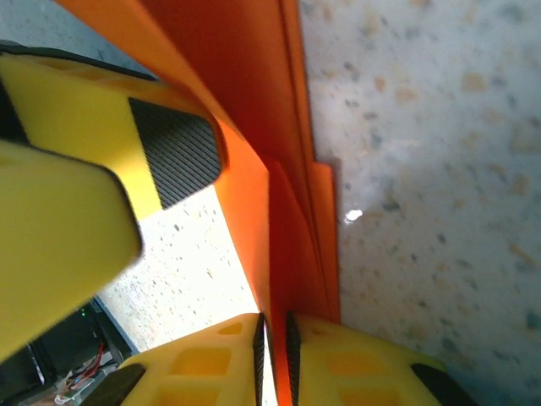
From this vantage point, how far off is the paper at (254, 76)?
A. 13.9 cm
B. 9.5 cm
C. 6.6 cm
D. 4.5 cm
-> C
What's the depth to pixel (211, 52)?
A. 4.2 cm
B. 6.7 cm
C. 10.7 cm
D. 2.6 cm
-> B
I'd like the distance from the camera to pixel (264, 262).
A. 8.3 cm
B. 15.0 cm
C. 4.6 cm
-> A
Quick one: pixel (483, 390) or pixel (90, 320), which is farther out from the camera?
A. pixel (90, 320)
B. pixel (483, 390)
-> A
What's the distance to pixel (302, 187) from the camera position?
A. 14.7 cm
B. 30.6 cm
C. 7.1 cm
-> C
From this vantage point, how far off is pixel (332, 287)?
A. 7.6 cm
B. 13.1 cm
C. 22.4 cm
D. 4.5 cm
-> A
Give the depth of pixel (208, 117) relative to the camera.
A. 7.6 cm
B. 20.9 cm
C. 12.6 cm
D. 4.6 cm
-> A
